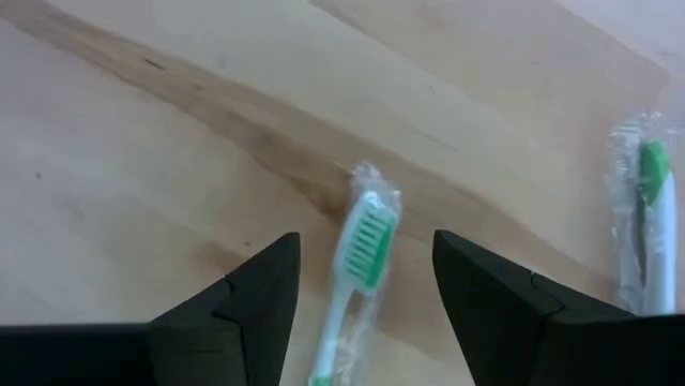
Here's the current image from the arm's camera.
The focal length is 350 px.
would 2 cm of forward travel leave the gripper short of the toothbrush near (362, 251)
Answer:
No
